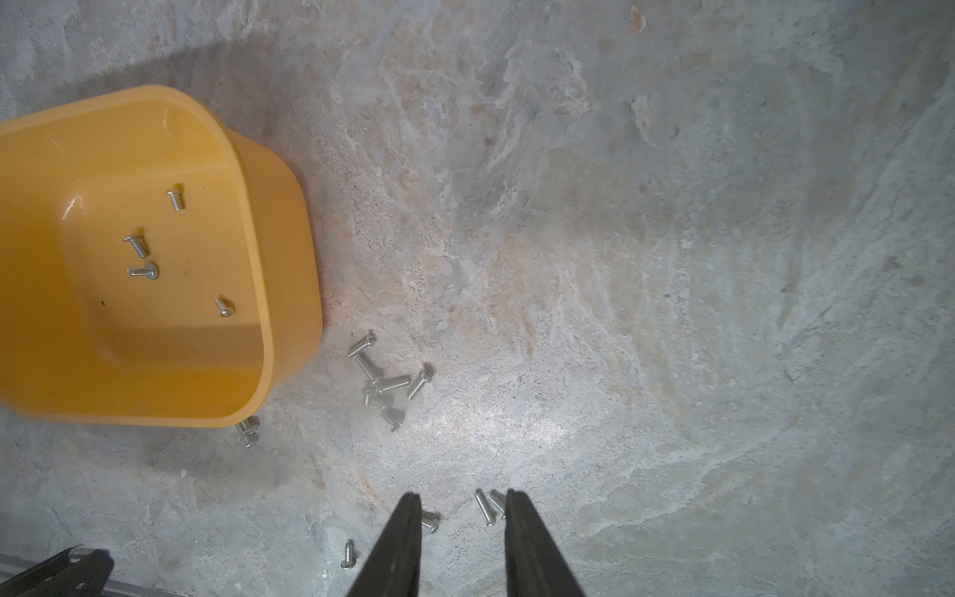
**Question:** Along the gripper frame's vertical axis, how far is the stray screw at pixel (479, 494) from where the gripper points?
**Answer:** down by 12.3 cm

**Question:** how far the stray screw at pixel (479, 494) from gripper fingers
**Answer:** 15.7 cm

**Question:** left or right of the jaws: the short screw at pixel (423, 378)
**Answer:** left

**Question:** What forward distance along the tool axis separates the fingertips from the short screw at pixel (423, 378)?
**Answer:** 12.0 cm

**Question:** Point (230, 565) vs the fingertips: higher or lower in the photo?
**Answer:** lower

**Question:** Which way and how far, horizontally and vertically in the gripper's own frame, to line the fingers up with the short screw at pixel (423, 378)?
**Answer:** left by 2.9 cm, down by 4.7 cm

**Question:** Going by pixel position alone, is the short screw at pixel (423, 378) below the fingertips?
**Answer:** no

